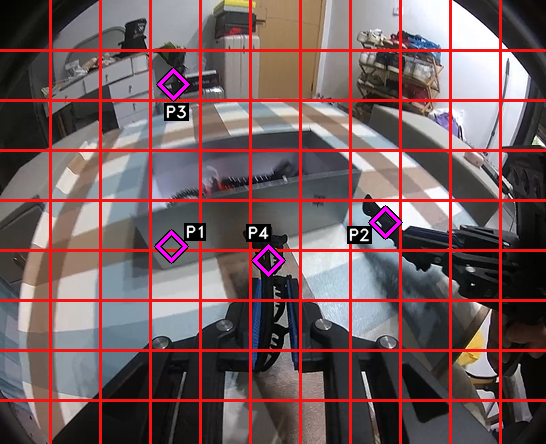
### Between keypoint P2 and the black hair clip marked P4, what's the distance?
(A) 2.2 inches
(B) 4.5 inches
B

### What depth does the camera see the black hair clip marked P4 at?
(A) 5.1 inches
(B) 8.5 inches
A

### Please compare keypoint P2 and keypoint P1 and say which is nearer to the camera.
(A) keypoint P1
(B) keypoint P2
A

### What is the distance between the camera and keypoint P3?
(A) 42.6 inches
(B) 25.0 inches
A

